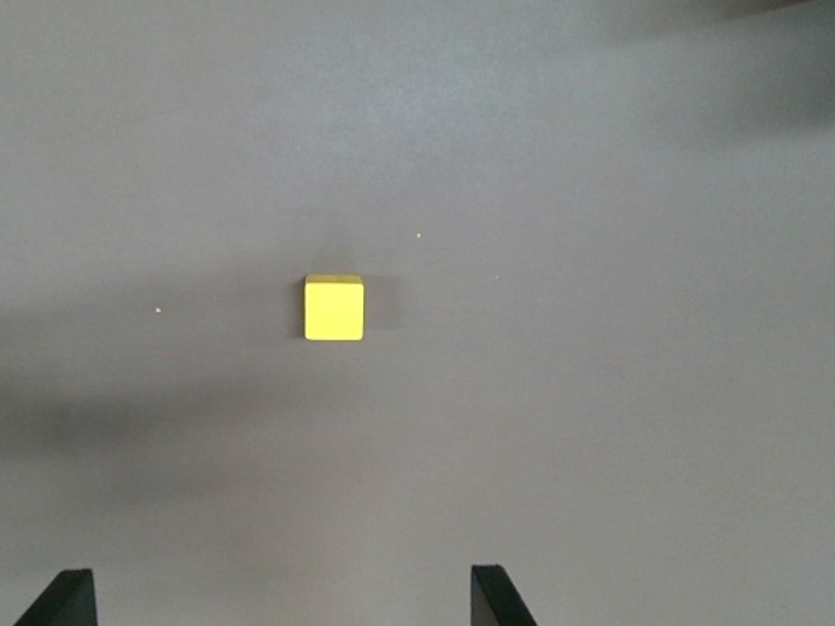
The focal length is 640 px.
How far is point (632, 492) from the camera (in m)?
0.64
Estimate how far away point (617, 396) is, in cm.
61.3
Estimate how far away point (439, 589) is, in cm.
66.9
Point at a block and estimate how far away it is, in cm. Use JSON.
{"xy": [334, 296], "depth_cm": 53.6}
